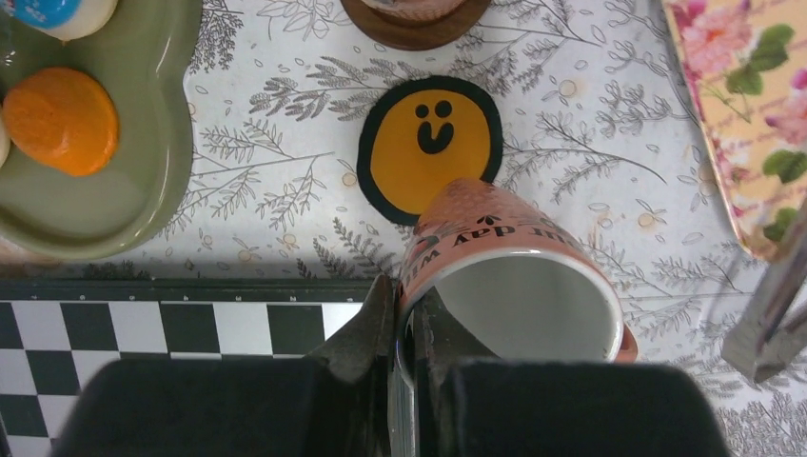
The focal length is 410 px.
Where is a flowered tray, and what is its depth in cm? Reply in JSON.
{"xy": [740, 37], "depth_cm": 20.8}
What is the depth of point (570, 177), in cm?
23.7
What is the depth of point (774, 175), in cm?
22.2
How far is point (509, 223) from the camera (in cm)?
12.1
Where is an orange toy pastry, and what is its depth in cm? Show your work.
Position in the image: (60, 116)
Edges: (37, 161), (88, 76)
Size in pixels = √((88 − 37)² + (161 − 76)²) = 99 px
Actual size ≈ 5.8 cm
Depth = focal length × actual size ÷ size in pixels = 410 × 5.8 ÷ 99 = 24.0 cm
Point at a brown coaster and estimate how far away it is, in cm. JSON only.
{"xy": [419, 37], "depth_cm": 22.2}
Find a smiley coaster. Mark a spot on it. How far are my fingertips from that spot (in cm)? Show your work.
Where the fingertips would meet: at (405, 284), depth ≈ 14.9 cm
Smiley coaster: at (429, 142), depth ≈ 23.9 cm
Forward = object depth − fingertip depth = 23.9 − 14.9 = 9.0 cm
Right of the fingertips ≈ 1.4 cm
Down from the fingertips ≈ -7.1 cm
Distance = √(forward² + right² + down²) = √(9.0² + 1.4² + (-7.1)²) = 11.5 cm
